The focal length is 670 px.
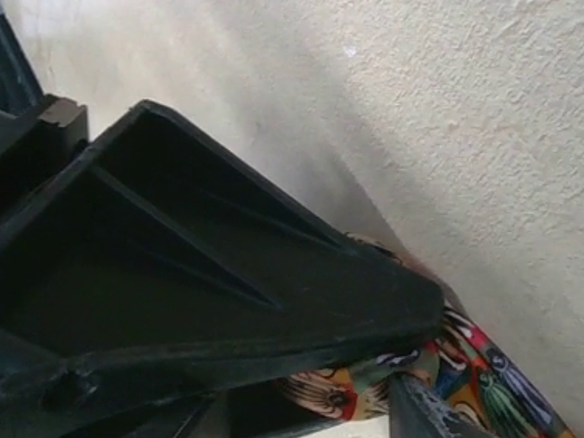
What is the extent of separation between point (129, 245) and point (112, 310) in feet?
0.05

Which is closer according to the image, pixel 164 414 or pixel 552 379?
pixel 164 414

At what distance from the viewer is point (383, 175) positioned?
16.0 cm

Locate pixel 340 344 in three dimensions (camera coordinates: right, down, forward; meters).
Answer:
(0.010, 0.025, 0.132)

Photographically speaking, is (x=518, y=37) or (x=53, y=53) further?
(x=53, y=53)

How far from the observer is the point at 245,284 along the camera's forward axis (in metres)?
0.13

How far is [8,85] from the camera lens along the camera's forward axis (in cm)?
49.6

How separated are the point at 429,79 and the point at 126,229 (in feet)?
0.22

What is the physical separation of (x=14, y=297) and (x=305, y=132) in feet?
0.30

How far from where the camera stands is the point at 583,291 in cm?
11.9

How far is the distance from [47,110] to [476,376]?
0.354ft

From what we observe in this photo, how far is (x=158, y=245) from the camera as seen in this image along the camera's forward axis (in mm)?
135

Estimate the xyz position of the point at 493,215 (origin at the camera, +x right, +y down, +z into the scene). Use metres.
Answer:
(0.040, -0.001, 0.133)

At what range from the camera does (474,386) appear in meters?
0.14

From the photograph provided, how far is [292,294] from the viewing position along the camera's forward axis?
0.14 metres

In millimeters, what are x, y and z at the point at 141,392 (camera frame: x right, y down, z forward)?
(-26, 30, 118)

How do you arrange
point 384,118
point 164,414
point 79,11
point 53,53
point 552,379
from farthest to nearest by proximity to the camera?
point 53,53 → point 79,11 → point 384,118 → point 552,379 → point 164,414

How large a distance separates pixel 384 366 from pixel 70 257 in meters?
0.07

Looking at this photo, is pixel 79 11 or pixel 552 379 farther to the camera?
pixel 79 11

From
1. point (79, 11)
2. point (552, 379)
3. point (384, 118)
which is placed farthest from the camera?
point (79, 11)

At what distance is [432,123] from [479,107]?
0.046ft

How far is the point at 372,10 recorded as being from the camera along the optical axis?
14.5cm

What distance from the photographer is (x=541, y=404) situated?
0.445 feet
